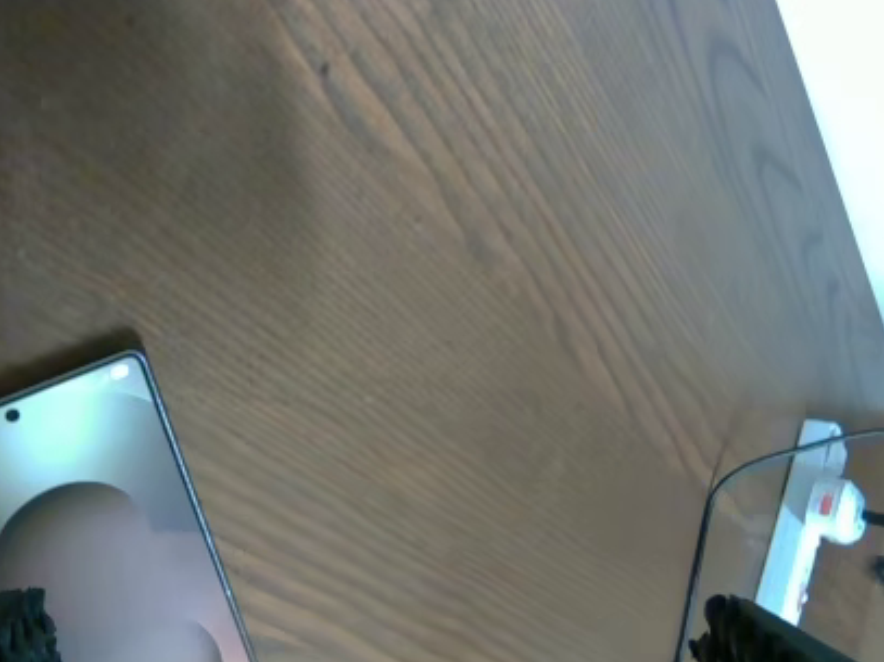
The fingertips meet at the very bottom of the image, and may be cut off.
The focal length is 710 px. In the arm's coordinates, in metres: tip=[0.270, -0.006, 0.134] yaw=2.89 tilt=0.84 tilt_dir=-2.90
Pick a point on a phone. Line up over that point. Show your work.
Phone: pixel (33, 495)
Spot straight below the gripper: (44, 473)
Offset right in the picture ~ -0.003 m
Offset up in the picture ~ -0.006 m
Picture right, in the arm's axes = (cos(yaw), sin(yaw)) = (cos(2.89), sin(2.89)) = (-0.969, 0.249)
Picture up, in the arm's axes = (-sin(yaw), cos(yaw)) = (-0.249, -0.969)
Move = offset right * picture right + offset up * picture up = -0.003 * (-0.969, 0.249) + (-0.006) * (-0.249, -0.969) = (0.004, 0.005) m
New position = tip + move = (0.270, -0.006) + (0.004, 0.005) = (0.274, -0.001) m
Distance to move = sqrt(0.004**2 + 0.005**2) = 0.006 m
Lined up before moving (within 0.02 m)? 0.006 < 0.02, so yes
